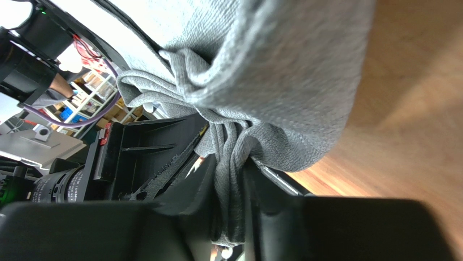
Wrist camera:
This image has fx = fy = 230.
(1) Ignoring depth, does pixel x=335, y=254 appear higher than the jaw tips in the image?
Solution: no
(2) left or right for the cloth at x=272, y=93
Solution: right
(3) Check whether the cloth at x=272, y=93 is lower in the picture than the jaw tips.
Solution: no
